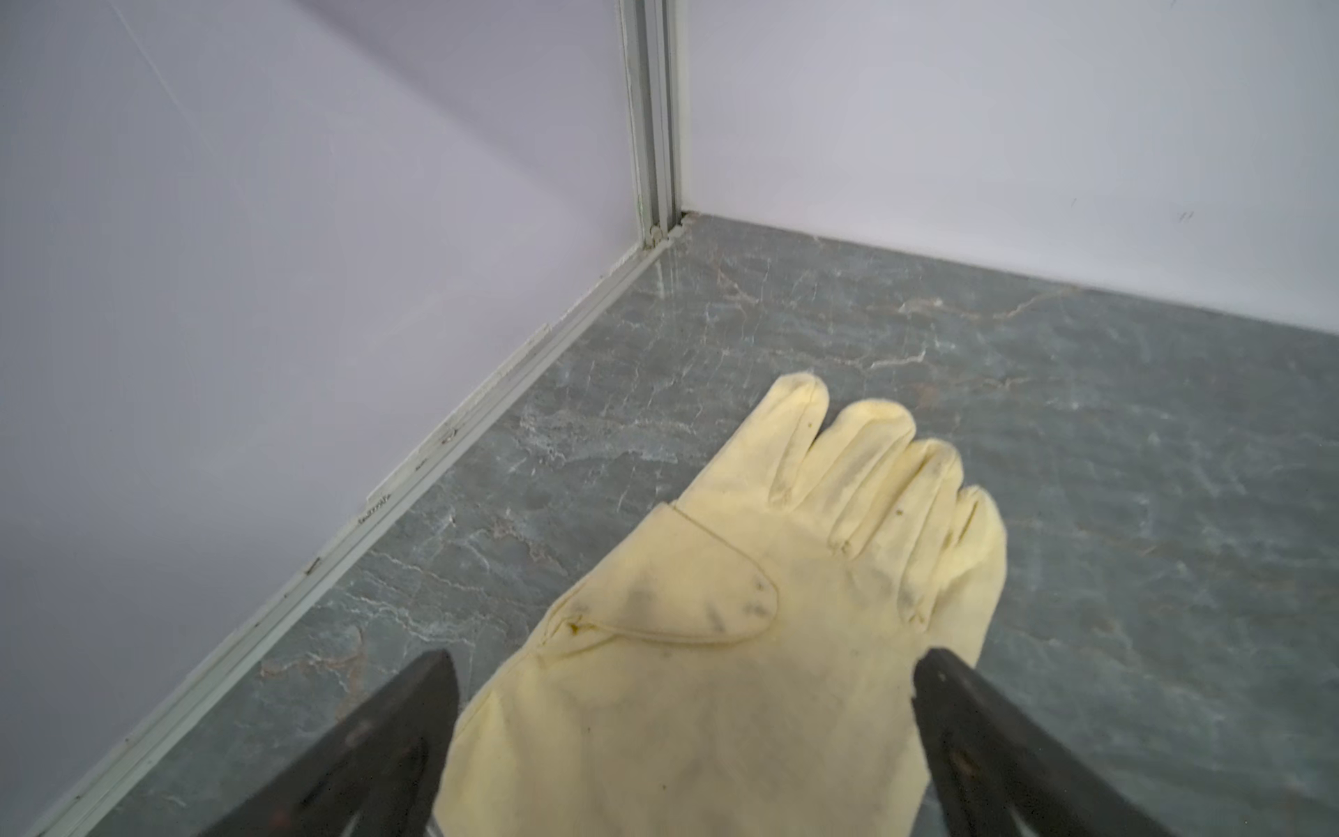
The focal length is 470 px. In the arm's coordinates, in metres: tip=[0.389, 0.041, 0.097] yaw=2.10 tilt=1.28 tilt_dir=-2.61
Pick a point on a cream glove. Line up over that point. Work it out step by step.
Cream glove: pixel (834, 522)
Spot straight below the gripper: (685, 779)
Offset right in the picture ≈ 0.070 m
Offset up in the picture ≈ 0.088 m
Picture right, in the arm's axes = (cos(yaw), sin(yaw)) = (cos(2.10), sin(2.10)) = (-0.505, 0.863)
Picture up, in the arm's axes = (-sin(yaw), cos(yaw)) = (-0.863, -0.505)
Move = offset right × picture right + offset up × picture up = 0.070 × (-0.505, 0.863) + 0.088 × (-0.863, -0.505) = (-0.111, 0.016) m
Target = tip + move = (0.389, 0.041) + (-0.111, 0.016) = (0.278, 0.057) m
Length of the move = √((-0.111)² + 0.016²) = 0.112 m
Lined up before moving (within 0.02 m)? 0.112 ≥ 0.02, so no
